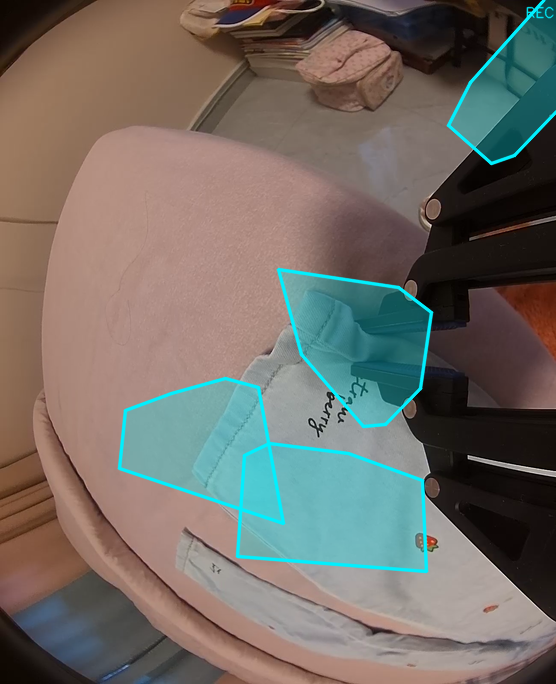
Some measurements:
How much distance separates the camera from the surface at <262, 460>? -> 5.6 inches
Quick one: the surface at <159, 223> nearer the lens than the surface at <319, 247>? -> No
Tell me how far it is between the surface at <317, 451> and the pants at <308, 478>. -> 0.8 inches
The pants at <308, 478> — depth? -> 5.3 inches
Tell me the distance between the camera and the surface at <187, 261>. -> 5.5 inches
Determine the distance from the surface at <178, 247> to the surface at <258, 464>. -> 5.4 inches
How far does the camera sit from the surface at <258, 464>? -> 5.7 inches
